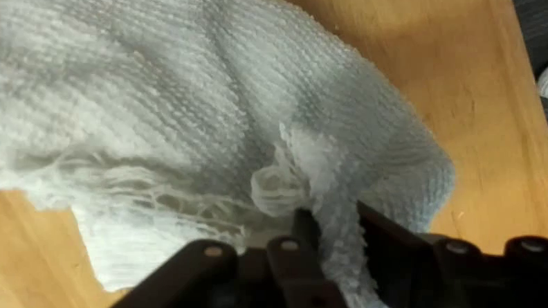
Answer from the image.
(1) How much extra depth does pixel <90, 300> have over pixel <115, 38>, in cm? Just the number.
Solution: 15.6
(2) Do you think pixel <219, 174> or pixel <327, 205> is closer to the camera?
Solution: pixel <327, 205>
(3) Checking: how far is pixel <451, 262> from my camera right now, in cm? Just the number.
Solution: 12.1
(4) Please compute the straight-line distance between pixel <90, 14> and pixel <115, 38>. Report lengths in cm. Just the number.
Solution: 1.7
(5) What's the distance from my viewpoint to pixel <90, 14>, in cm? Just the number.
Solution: 20.8
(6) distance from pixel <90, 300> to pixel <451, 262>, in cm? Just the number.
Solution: 30.7
